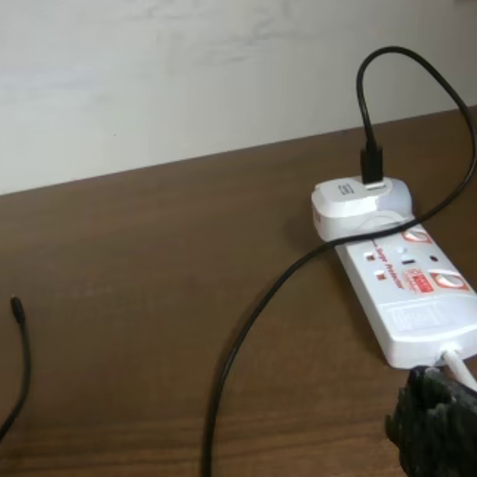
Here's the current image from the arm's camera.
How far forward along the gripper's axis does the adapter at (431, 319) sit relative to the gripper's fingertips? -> Around 161 millimeters forward.
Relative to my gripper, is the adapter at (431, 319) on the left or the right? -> Easy: right.
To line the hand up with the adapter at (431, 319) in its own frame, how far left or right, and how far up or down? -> It's 151 millimeters right and 106 millimeters down in the gripper's frame.
